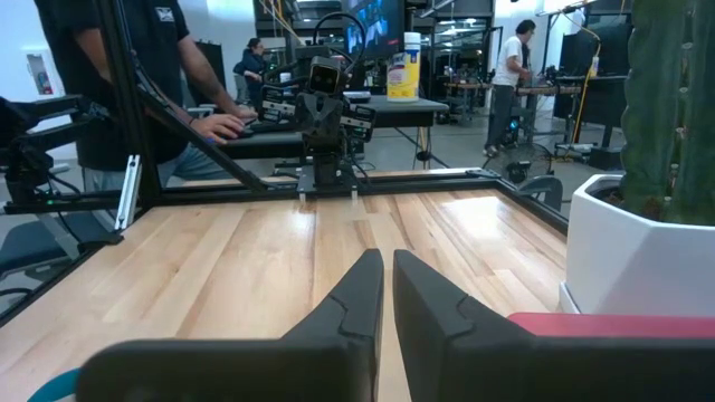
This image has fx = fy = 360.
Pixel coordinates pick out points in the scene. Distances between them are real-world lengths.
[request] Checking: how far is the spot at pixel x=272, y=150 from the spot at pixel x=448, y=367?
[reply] I get 1.099m.
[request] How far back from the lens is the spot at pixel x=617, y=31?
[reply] About 3.964m from the camera.
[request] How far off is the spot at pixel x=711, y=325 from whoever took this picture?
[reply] It's roughly 0.269m from the lens.
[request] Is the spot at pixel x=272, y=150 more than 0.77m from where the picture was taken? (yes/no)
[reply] Yes
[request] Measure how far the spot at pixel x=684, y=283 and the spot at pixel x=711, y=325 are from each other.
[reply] Around 0.034m, point to point.
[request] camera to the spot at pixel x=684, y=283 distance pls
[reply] Roughly 0.274m.
